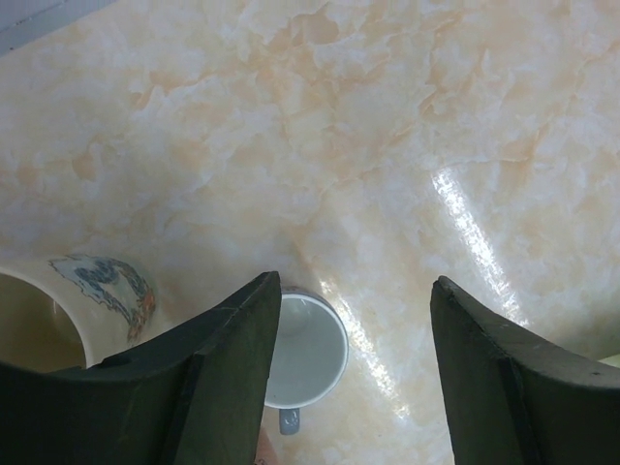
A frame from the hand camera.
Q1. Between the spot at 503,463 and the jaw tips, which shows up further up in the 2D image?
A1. the jaw tips

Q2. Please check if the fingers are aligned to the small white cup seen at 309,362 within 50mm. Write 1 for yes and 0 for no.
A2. 0

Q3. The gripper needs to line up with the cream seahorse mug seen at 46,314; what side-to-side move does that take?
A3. 21.2cm left

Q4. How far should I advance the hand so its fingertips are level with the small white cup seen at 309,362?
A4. 2.1cm

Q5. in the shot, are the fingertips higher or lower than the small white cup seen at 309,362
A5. higher

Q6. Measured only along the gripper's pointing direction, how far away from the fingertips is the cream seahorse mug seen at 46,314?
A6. 6.0cm

